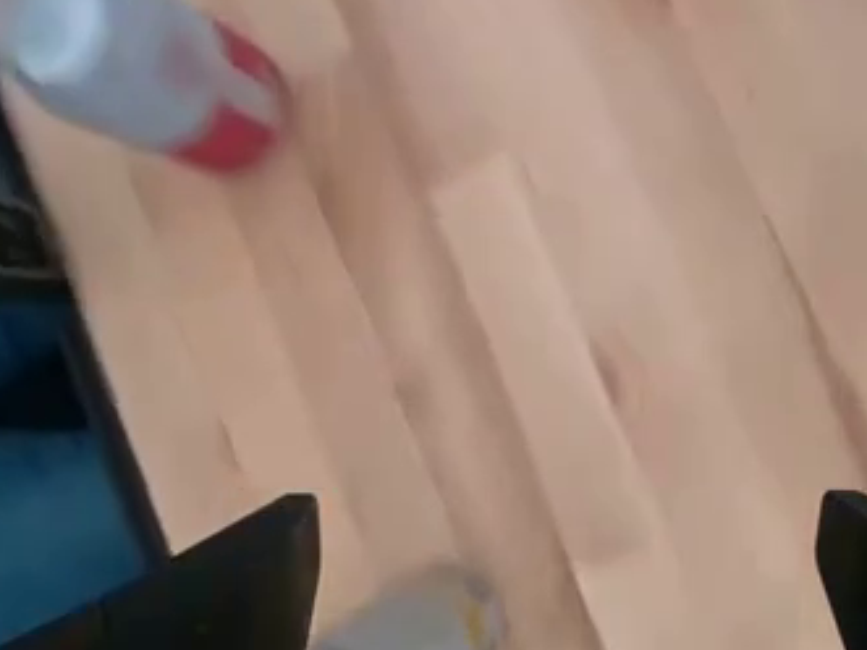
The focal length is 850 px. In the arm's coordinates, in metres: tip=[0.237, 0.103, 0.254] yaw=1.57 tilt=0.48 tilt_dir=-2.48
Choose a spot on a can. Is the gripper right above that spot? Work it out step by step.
Can: at (134, 66)
Where the gripper would land: (709, 429)
Error right in the image ≈ -0.206 m
Error up in the image ≈ 0.138 m
Image right, in the arm's axes = (cos(yaw), sin(yaw)) = (cos(1.57), sin(1.57)) = (0.001, 1.000)
Image up, in the arm's axes = (-sin(yaw), cos(yaw)) = (-1.000, 0.001)
Move = error right × image right + error up × image up = -0.206 × (0.001, 1.000) + 0.138 × (-1.000, 0.001) = (-0.138, -0.206) m
Goal = tip + move = (0.237, 0.103) + (-0.138, -0.206) = (0.099, -0.103) m
Length of the move = √((-0.138)² + (-0.206)²) = 0.248 m
Lined up (within 0.02 m)? 0.248 ≥ 0.02, so no
